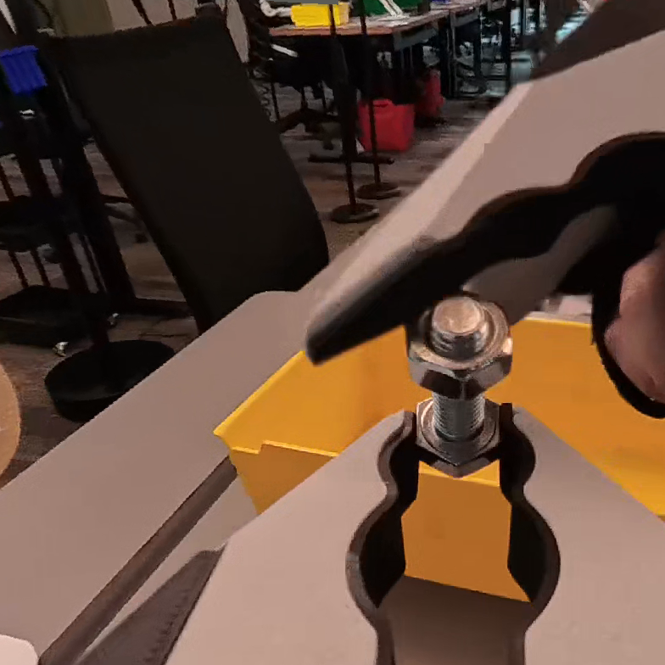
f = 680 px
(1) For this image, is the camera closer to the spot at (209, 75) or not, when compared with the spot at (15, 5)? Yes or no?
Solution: yes
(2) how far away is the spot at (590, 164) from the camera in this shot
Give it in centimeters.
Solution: Close to 12.0 centimeters.
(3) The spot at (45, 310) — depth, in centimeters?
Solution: Its depth is about 270.3 centimeters.
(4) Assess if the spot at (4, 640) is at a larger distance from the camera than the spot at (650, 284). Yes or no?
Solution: yes
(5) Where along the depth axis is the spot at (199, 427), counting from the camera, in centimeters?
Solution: Roughly 64.3 centimeters from the viewpoint.
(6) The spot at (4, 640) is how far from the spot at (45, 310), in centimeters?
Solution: Around 240.4 centimeters.
